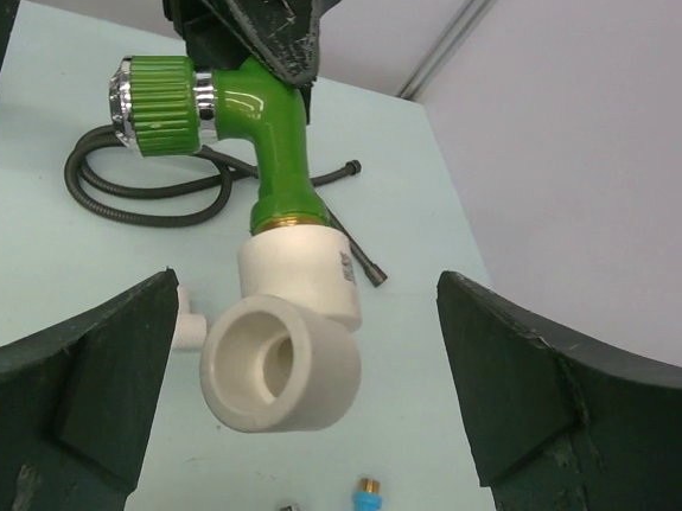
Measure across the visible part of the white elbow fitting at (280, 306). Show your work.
Physical size ≈ 6.1 cm
Endpoints: (280, 228), (280, 430)
Apparent size = 430 − 228 = 202 px
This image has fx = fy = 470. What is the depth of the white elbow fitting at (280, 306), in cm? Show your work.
Depth = focal length × physical size ÷ apparent size = 470 × 6.1 ÷ 202 = 14.2 cm
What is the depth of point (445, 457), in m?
0.532
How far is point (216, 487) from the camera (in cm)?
41.8
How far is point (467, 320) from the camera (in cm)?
12.1
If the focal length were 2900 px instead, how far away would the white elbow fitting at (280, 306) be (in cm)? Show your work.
Depth = focal length × physical size ÷ apparent size = 2900 × 6.1 ÷ 202 = 87.6 cm
